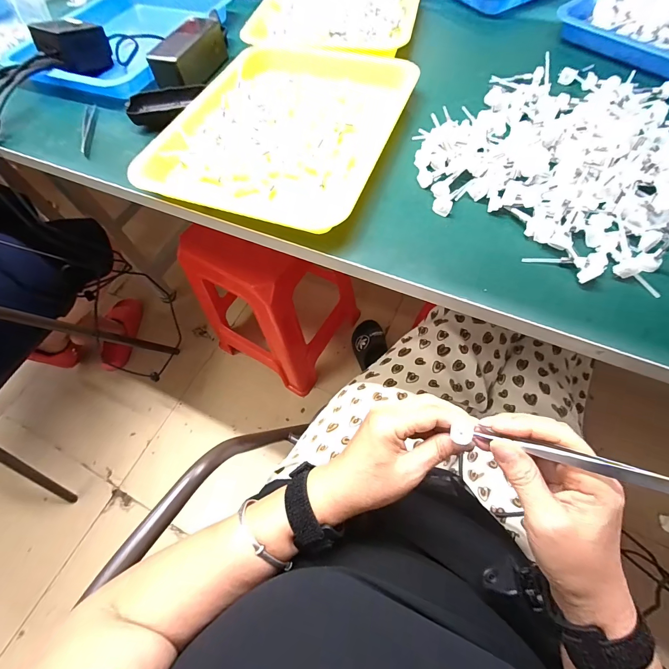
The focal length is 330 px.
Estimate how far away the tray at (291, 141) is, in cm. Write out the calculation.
Endpoints: (129, 181), (418, 68)
True size ≈ 38.5 cm
Apparent size = √((418 - 129)² + (181 - 68)²) = 310 px
Distance = focal length × true size / apparent size = 330 × 38.5 / 310 = 41.0 cm
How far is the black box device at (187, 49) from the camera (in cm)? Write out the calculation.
Endpoints: (146, 55), (228, 55)
True size ≈ 12.0 cm
Apparent size = 228 - 146 = 82 px
Distance = focal length × true size / apparent size = 330 × 12.0 / 82 = 48.3 cm
